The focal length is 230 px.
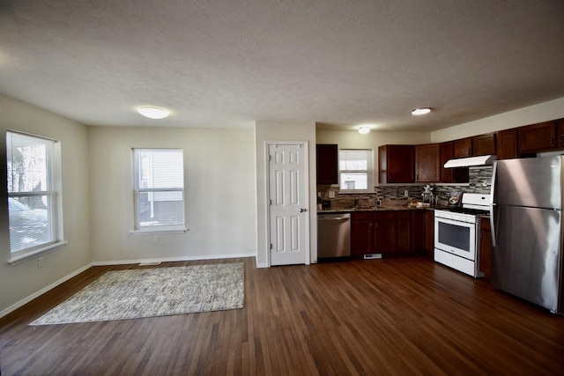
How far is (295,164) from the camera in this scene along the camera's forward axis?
4055 millimetres

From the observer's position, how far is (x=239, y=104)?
3.08m

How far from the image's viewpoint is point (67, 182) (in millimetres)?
3641

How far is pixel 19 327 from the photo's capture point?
7.89 ft

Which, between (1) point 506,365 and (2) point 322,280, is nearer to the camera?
(1) point 506,365

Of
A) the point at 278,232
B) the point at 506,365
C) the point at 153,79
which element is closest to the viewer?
the point at 506,365

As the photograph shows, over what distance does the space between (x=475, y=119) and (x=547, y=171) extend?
1.79 meters

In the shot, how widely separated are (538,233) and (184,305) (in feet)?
13.7

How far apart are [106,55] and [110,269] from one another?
3.61 metres

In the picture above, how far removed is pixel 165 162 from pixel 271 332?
357 cm

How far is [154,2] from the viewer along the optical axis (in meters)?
1.32

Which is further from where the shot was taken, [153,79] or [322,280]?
[322,280]

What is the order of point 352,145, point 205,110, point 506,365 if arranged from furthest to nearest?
point 352,145 → point 205,110 → point 506,365

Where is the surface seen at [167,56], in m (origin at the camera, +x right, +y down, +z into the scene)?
(-0.94, -1.08, 1.91)

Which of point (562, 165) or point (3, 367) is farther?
point (562, 165)

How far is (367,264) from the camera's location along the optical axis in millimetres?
4082

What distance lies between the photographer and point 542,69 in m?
2.17

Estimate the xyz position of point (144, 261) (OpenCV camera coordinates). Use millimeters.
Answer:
(-2548, 1360, 4324)

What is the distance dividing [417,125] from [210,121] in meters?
3.79

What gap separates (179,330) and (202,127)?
3.30 metres

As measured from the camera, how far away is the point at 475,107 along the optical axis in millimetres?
3332

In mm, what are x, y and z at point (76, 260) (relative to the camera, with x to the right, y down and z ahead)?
(-3389, 1190, 3830)

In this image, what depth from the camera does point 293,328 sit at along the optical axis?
7.57ft
